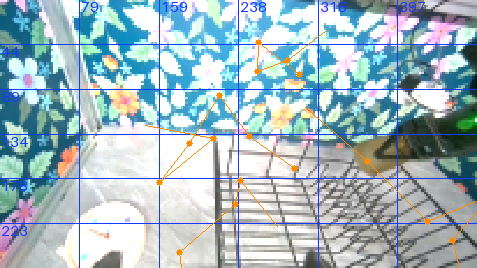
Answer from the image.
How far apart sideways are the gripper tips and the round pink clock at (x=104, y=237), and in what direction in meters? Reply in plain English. Best guess: 0.187 meters left.
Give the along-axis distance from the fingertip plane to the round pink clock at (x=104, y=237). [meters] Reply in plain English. 0.180 meters forward.
